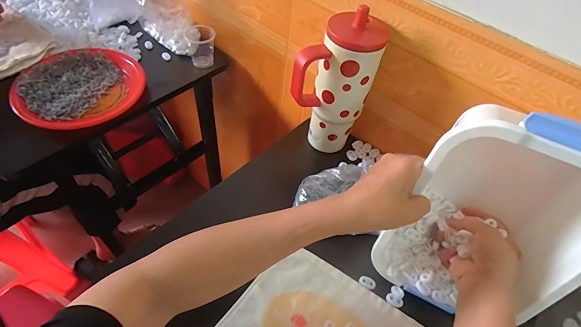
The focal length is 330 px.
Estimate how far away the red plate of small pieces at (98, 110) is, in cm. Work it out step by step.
Endpoints: (8, 101), (145, 77)
Real size ~ 27.0 cm
Apparent size = sqrt((145 - 8)**2 + (101 - 77)**2) = 139 px
Distance from the camera = focal length * real size / apparent size = 330 * 27.0 / 139 = 64.1 cm
